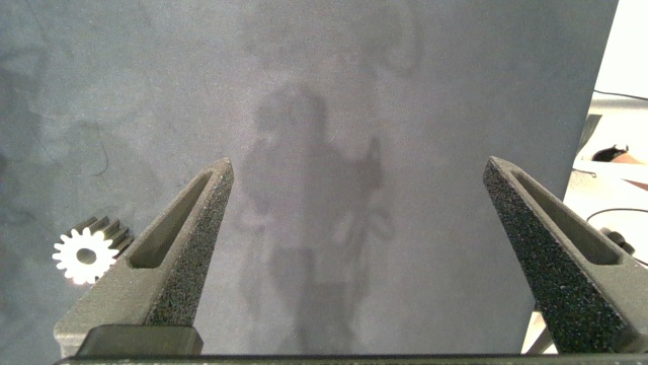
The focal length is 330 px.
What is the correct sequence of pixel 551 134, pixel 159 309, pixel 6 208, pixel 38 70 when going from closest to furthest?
pixel 159 309 < pixel 38 70 < pixel 6 208 < pixel 551 134

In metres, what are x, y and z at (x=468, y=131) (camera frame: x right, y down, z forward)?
(0.138, -0.051, 0.324)

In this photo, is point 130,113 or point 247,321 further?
point 247,321

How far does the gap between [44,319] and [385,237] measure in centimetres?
34.3

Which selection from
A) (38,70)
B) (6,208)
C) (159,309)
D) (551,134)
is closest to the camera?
(159,309)

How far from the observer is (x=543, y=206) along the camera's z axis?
3.88 inches

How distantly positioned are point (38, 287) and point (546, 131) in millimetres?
518

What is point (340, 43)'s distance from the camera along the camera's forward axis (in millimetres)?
289

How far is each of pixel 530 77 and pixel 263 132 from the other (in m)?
0.262

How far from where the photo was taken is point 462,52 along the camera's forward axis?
0.304 meters

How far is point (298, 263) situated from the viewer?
33.6cm

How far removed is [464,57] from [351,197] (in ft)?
0.553

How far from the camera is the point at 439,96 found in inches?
12.27

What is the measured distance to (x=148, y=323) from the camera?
0.065 m

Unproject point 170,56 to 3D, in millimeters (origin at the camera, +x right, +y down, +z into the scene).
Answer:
(-133, -107, 275)

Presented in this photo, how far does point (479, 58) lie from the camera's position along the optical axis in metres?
0.307

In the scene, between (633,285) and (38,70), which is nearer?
(633,285)

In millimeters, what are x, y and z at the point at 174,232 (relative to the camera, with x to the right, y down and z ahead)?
(-42, 14, 90)

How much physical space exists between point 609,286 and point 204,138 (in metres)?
0.289

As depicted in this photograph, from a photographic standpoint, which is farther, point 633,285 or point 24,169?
point 24,169

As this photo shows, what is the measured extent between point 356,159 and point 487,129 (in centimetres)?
13.5

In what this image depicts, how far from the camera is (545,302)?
0.294ft

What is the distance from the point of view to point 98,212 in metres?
0.299
